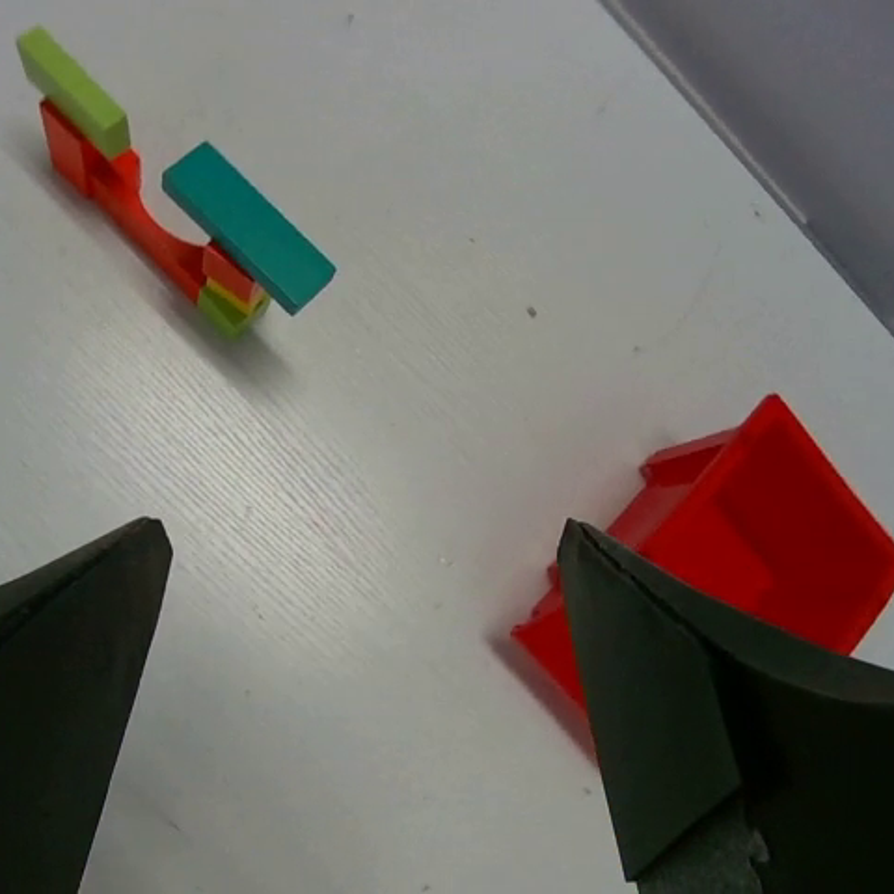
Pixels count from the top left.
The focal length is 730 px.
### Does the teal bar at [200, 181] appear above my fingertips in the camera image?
Yes

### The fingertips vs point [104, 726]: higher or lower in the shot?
Higher

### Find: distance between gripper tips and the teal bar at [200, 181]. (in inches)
8.1 inches

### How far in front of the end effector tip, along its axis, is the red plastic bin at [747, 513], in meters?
0.163 meters

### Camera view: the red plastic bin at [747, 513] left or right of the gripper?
Right

